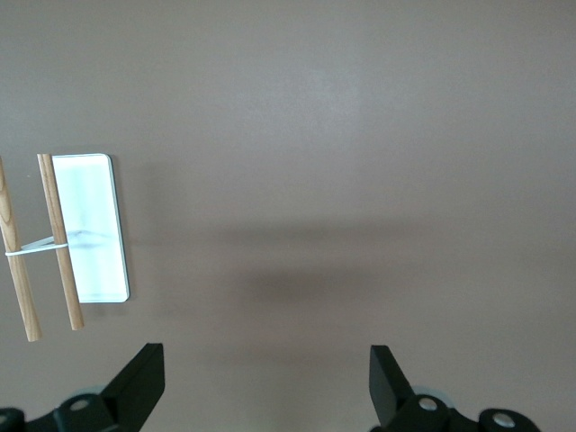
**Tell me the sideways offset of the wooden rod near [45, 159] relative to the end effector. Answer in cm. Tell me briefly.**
Something like 29.2cm to the left.

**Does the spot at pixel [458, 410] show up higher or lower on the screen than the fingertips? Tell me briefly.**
The spot at pixel [458, 410] is lower in the image.

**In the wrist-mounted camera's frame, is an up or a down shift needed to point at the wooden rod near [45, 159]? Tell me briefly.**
Up, in its own frame.

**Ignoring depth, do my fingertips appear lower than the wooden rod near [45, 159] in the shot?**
Yes.

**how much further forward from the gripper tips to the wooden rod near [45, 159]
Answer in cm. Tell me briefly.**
Looks like 27.2cm.

